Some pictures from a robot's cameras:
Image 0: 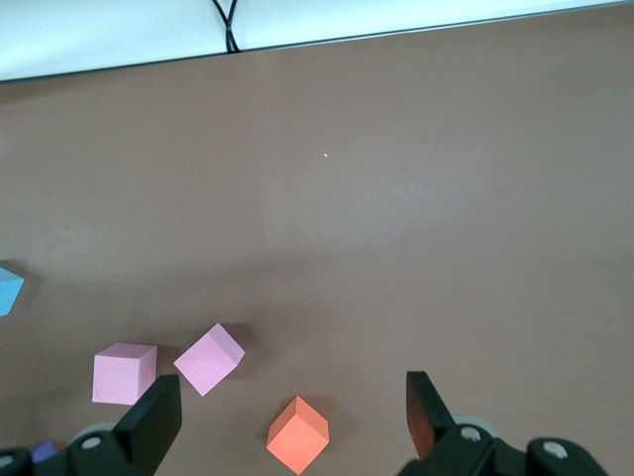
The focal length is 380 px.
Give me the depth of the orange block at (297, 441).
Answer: 0.505 meters
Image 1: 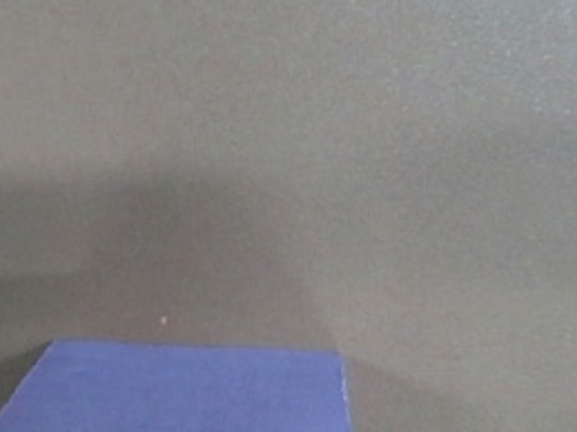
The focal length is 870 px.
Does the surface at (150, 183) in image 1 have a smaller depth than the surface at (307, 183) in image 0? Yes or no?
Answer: yes
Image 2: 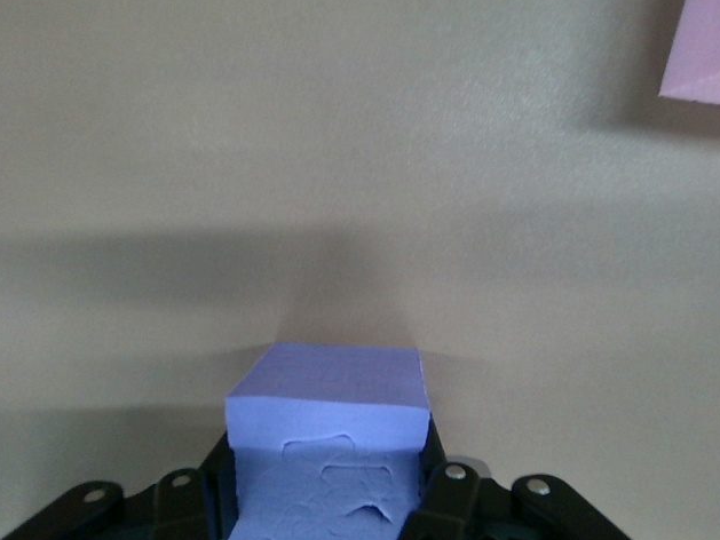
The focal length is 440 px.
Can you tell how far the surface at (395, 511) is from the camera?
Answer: 0.131 meters
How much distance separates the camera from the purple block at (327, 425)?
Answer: 0.128 meters
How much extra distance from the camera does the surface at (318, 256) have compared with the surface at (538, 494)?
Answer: 0.073 meters
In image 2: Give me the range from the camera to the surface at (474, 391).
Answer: 0.181 meters
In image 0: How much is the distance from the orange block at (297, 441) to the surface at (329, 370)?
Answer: 0.105 meters
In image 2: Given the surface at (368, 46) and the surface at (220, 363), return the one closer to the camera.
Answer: the surface at (368, 46)
